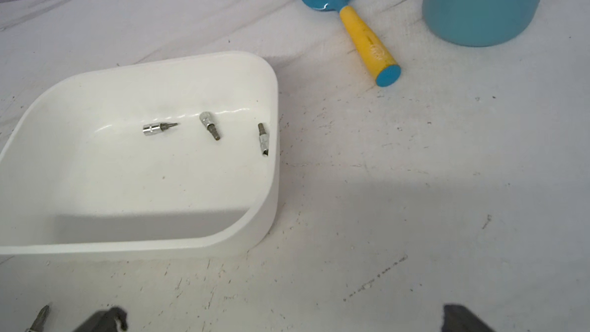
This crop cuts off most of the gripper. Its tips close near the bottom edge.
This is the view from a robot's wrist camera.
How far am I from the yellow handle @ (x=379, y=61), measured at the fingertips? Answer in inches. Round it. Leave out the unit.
10
